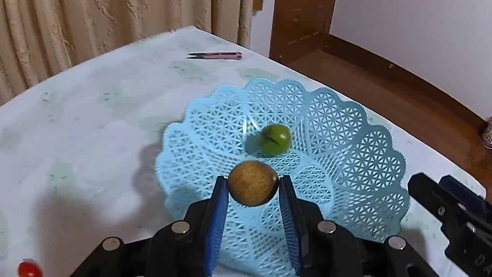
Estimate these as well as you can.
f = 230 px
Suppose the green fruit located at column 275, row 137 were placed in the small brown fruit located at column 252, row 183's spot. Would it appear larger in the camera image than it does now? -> yes
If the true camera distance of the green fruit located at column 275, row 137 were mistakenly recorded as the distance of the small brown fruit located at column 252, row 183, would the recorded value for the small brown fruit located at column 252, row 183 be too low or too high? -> too high
